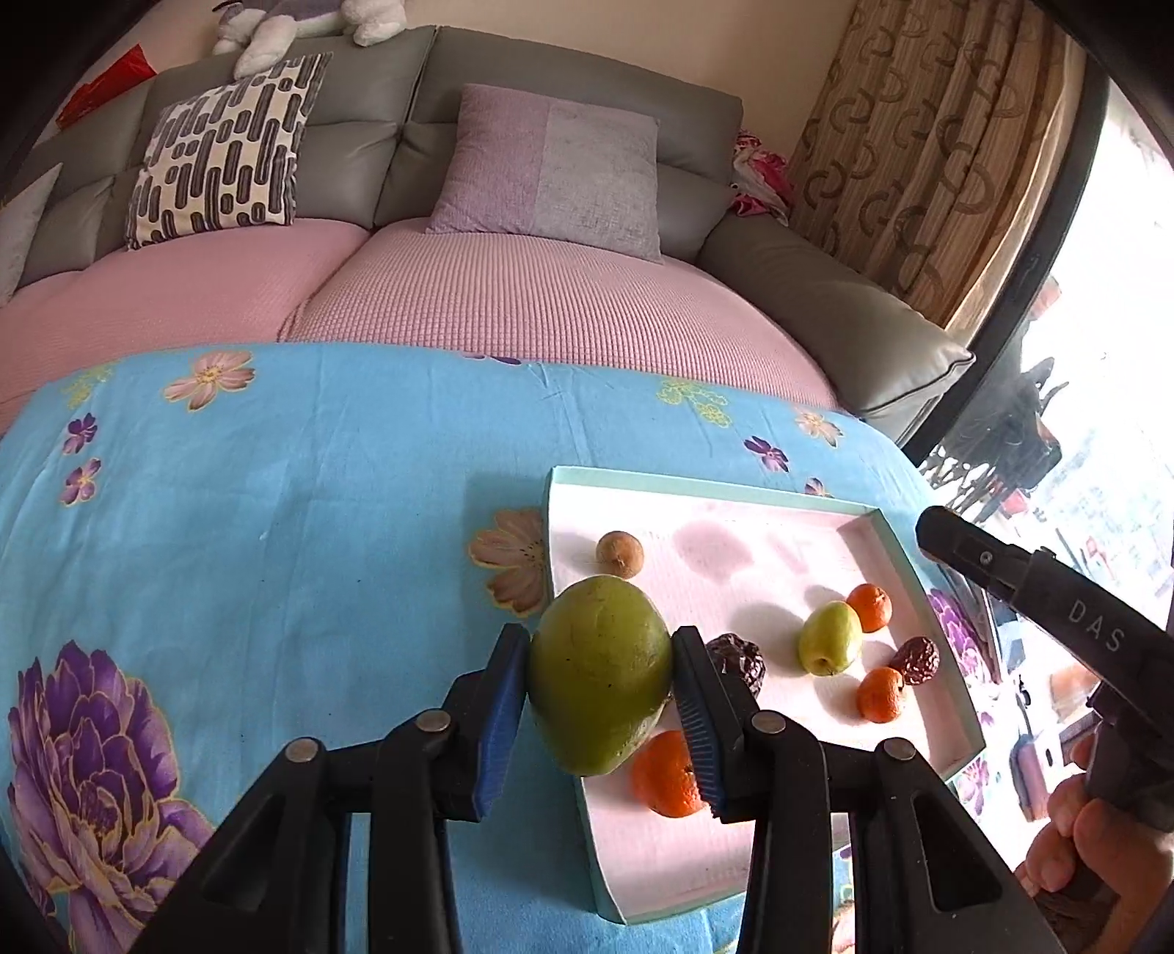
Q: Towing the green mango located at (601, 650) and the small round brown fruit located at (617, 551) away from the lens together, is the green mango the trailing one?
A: yes
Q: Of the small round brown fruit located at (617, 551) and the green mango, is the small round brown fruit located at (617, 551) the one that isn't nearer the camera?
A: yes
